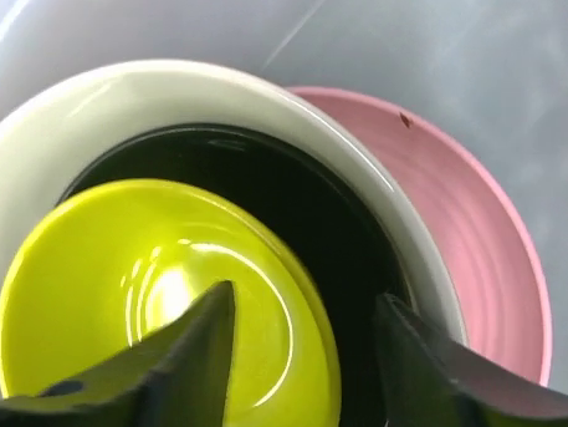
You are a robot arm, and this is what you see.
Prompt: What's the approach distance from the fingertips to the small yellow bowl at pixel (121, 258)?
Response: 0.7 in.

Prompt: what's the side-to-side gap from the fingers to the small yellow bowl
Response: Left 2.3 in.

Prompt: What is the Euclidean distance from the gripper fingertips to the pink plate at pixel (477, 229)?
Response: 3.2 in.

